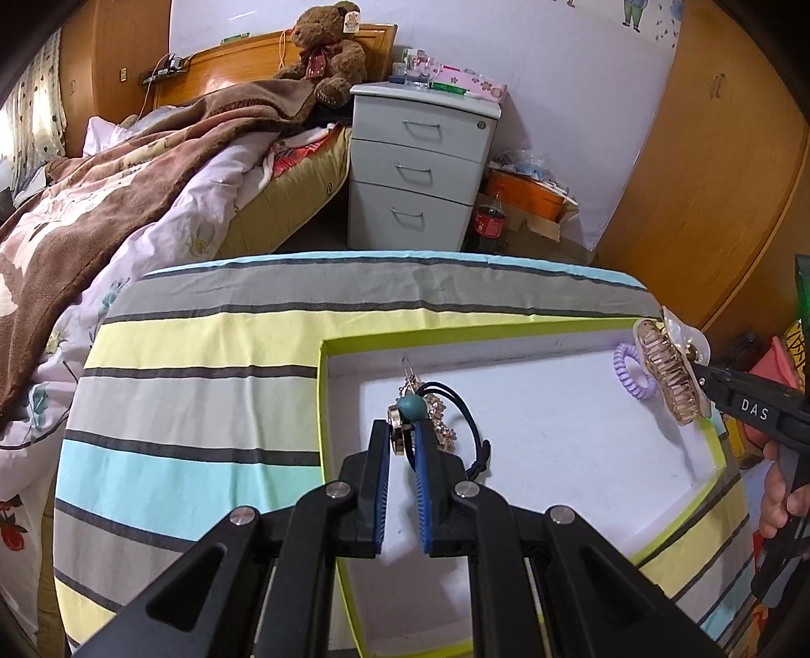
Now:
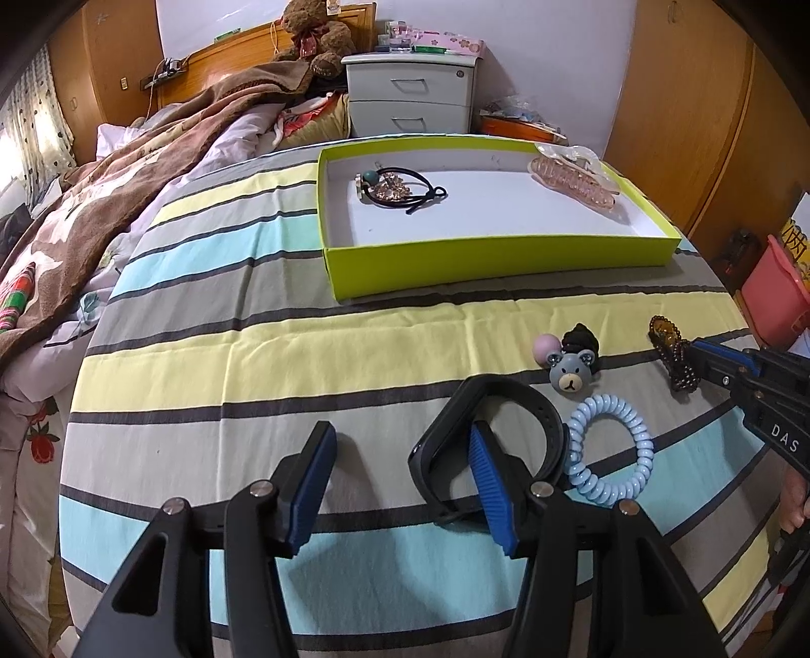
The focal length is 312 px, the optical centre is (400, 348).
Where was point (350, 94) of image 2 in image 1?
[353, 130]
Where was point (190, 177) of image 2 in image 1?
[152, 239]
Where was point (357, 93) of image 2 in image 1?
[361, 131]
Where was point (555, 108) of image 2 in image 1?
[567, 167]
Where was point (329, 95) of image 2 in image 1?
[331, 127]
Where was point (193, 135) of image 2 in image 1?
[172, 159]
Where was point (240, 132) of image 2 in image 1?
[221, 172]
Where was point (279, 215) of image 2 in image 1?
[259, 456]
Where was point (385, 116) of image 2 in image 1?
[389, 162]
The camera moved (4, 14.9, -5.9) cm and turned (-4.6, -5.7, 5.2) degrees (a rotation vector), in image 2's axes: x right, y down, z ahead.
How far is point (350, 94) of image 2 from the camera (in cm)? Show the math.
In image 1: (353, 130)
Lens distortion: too large to triangulate
Estimated depth ≈ 72.9 cm
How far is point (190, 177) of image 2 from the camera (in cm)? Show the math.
In image 1: (152, 239)
Lens distortion: too large to triangulate
Estimated depth ≈ 39.8 cm
